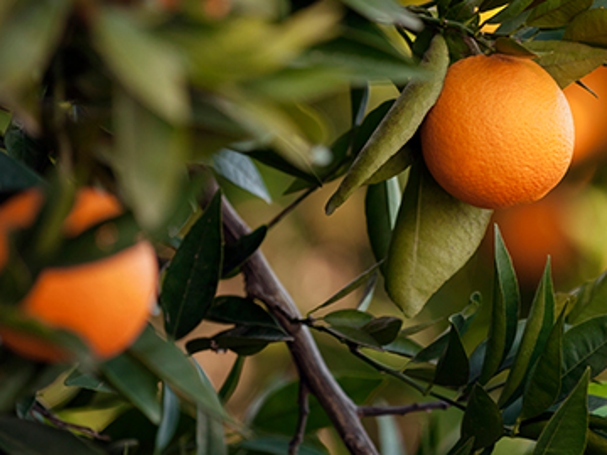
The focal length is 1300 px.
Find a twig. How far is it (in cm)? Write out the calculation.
Pixel: (402, 408)
Edge pixels: (358, 412), (447, 405)
Size in pixels = √((447 - 358)² + (412 - 405)²) = 89 px
Real size ≈ 5.3 cm
Distance from the camera = focal length × real size / size in pixels = 1300 × 5.3 / 89 = 77.4 cm
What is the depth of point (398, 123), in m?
0.633
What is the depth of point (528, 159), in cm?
65.2
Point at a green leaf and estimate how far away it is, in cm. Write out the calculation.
Pixel: (397, 123)
Edge pixels: (331, 213), (447, 48)
Size in pixels = √((447 - 331)² + (213 - 48)²) = 202 px
Real size ≈ 9.9 cm
Distance from the camera = focal length × real size / size in pixels = 1300 × 9.9 / 202 = 63.7 cm
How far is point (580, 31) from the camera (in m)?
0.654
